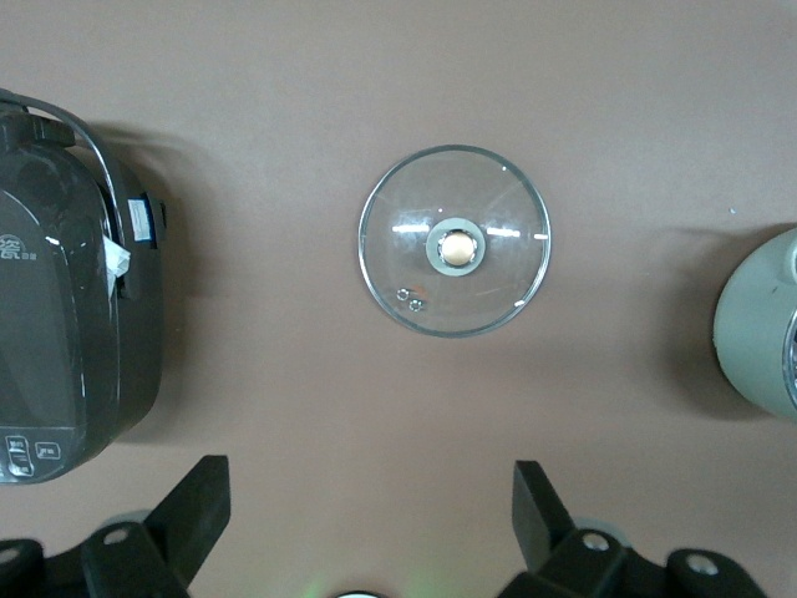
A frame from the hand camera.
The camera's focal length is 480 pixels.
how far from the cooker are the gripper tips right now
Use centimeters.
40.2 cm
how far till the fingertips are even with the lid
Use centimeters.
40.6 cm
The lid sits on which side of the fingers, left or right?
right
Please report the up or down distance, in the wrist camera image, between the gripper's pointing line and the lid. Use centimeters.
10.0 cm up
